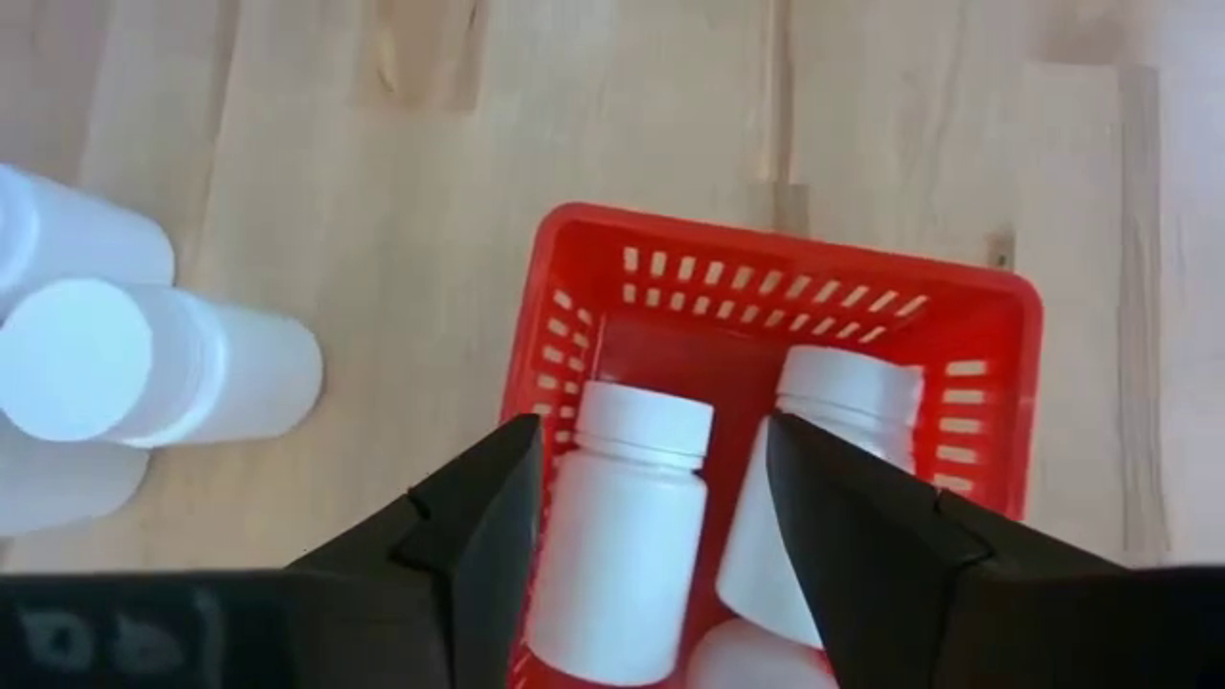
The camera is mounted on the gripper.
Question: Give me the longest visible dimension of the round white cap at column 647, row 420.
A. 2 centimeters
B. 7 centimeters
C. 3 centimeters
Answer: C

Question: distance from camera to the bottle at column 623, row 529?
A. 29 centimeters
B. 4 centimeters
C. 15 centimeters
D. 8 centimeters
Answer: C

Question: What depth would a depth sensor at the camera report for the red basket at column 674, row 303?
A. 37 centimeters
B. 12 centimeters
C. 18 centimeters
D. 26 centimeters
Answer: C

